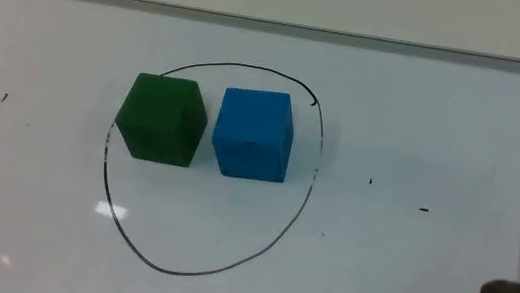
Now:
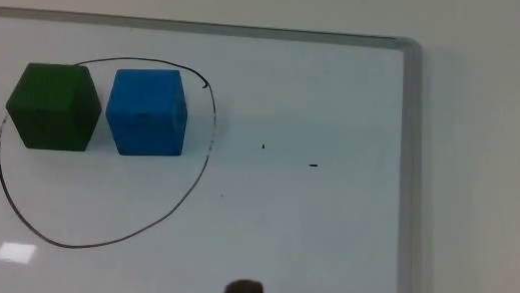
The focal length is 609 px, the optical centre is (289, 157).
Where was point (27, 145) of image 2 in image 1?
[132, 155]
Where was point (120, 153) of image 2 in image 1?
[223, 173]
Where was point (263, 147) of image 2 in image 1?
[370, 182]
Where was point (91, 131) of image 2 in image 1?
[195, 147]
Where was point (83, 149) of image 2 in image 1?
[186, 165]
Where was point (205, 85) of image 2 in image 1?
[314, 103]
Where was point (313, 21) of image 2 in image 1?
[436, 34]
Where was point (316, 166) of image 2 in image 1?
[426, 210]
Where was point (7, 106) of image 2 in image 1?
[117, 120]
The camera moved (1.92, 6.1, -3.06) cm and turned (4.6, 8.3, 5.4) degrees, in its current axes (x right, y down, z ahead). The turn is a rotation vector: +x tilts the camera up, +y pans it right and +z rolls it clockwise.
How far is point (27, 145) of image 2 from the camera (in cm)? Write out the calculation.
Same point in image 1: (132, 155)
Lens distortion: small
Corrected for the turn = (132, 155) rotated by (-4.6, -8.3, -5.4) degrees = (36, 225)
Parallax in y = 225 − 145 = 80 px
Pixels from centre = 225 − 157 = 68 px
Depth = (focal length × move down − pixels from centre × move ahead) / parallax = (609 × 6.1 − 68 × (-3.06)) / 80 = (3714.9 − (-208.08)) / 80 = 3922.98 / 80 = 49.0 cm
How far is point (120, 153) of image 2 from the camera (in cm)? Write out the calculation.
Same point in image 1: (223, 173)
Lens distortion: small
Corrected for the turn = (223, 173) rotated by (-4.6, -8.3, -5.4) degrees = (135, 234)
Parallax in y = 234 − 153 = 81 px
Pixels from centre = 234 − 157 = 77 px
Depth = (focal length × move down − pixels from centre × move ahead) / parallax = (609 × 6.1 − 77 × (-3.06)) / 81 = (3714.9 − (-235.62)) / 81 = 3950.52 / 81 = 48.8 cm
